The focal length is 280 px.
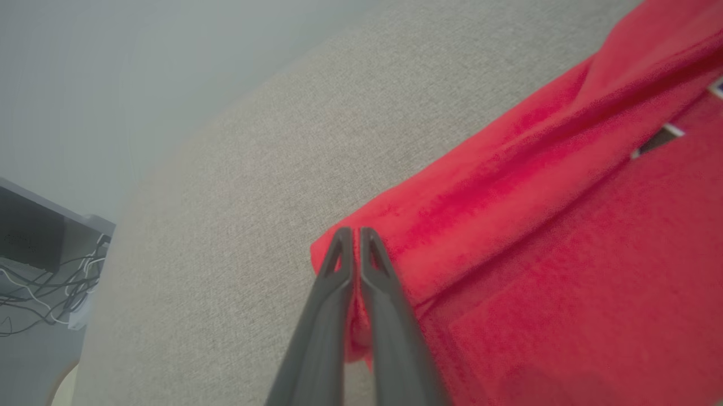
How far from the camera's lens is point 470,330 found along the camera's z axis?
10.4cm

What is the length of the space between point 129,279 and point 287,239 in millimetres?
163

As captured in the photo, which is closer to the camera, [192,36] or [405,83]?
[405,83]

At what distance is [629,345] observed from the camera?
0.09m

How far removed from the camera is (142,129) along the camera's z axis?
0.55 metres

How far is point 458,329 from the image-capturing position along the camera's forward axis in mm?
106

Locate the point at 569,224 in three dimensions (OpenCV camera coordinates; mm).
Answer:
(82, 11, 106)

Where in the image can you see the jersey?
(564,253)

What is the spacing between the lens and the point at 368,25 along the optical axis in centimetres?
28.3

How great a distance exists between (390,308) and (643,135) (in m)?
0.12

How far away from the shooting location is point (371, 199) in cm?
15.2

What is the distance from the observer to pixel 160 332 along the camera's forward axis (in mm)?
172

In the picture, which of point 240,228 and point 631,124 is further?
point 240,228

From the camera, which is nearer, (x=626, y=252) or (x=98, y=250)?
(x=626, y=252)

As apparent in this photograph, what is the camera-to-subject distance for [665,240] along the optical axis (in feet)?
0.31

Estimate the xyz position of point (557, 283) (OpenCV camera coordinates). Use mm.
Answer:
(73, 33, 100)

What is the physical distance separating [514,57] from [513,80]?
0.072ft

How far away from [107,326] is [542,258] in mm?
294
